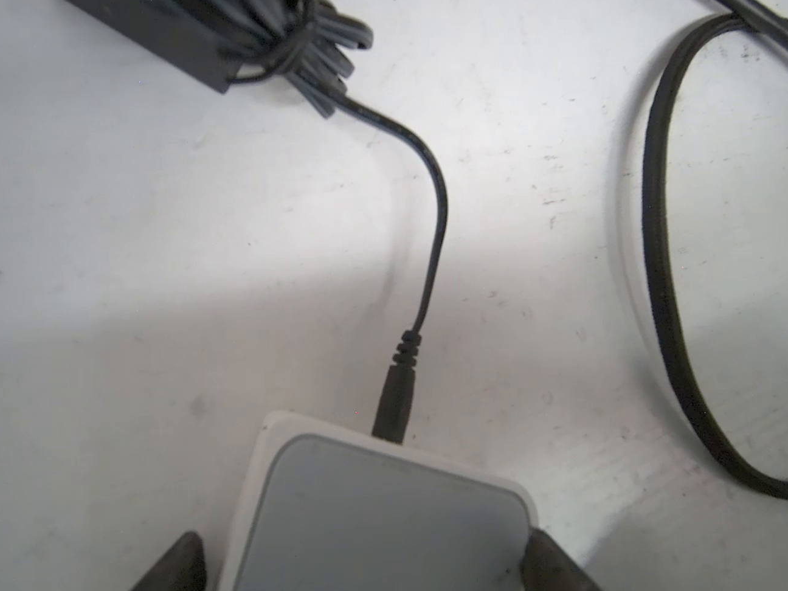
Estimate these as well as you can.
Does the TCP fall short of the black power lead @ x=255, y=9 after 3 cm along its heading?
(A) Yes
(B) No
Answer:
B
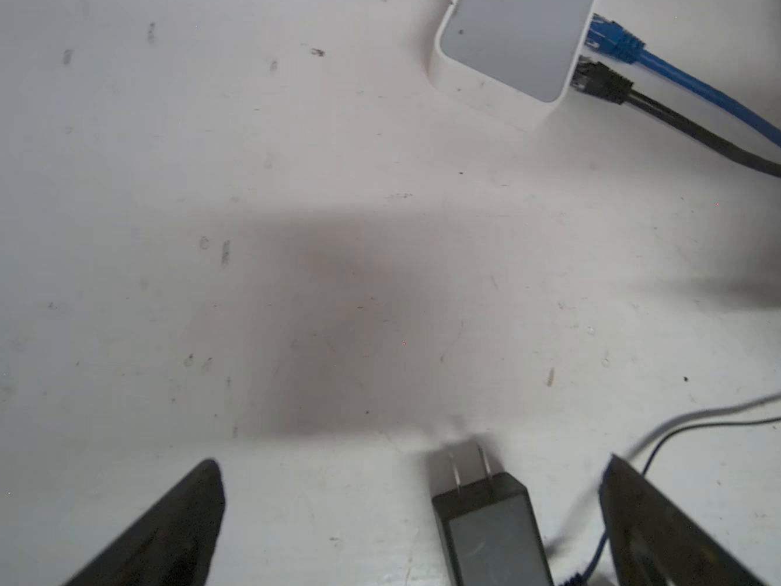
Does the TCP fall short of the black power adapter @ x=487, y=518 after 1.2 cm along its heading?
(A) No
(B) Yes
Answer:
B
